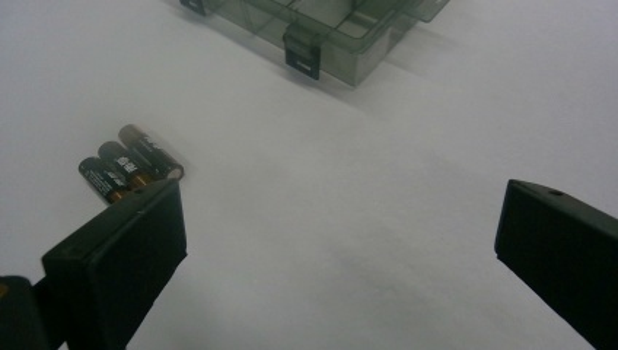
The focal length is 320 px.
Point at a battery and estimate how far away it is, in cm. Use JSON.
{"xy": [110, 185], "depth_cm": 17.9}
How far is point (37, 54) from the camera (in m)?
0.26
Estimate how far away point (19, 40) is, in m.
0.27
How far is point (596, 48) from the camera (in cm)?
20.9
